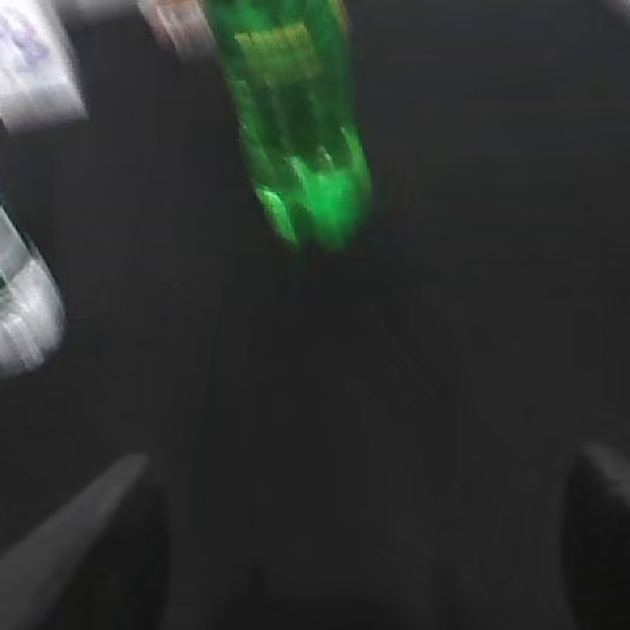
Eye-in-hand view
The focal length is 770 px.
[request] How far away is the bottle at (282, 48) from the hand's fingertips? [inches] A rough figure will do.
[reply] 10
